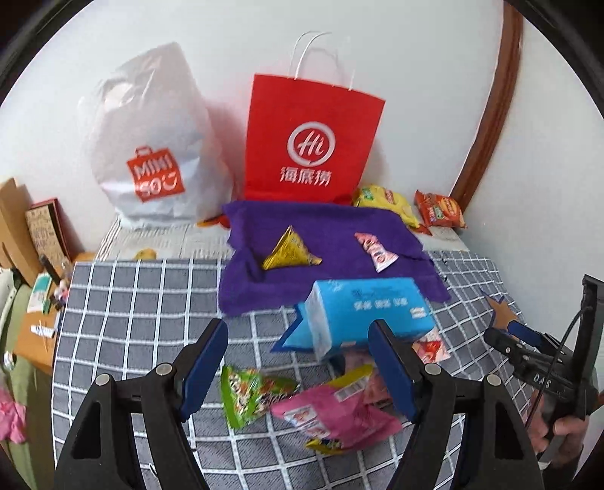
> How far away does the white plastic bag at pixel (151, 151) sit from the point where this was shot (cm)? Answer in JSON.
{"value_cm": 26.7}
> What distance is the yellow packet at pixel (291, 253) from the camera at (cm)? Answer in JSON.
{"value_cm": 33.6}
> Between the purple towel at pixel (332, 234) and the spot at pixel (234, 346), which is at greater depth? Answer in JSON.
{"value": "purple towel at pixel (332, 234)"}
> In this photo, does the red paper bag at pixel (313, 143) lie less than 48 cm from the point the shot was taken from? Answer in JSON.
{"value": true}
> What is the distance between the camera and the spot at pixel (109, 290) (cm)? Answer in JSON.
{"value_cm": 25.4}
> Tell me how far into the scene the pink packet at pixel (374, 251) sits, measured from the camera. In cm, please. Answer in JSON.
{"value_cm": 38.5}
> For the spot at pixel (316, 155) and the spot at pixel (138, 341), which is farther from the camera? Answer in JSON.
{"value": "spot at pixel (316, 155)"}
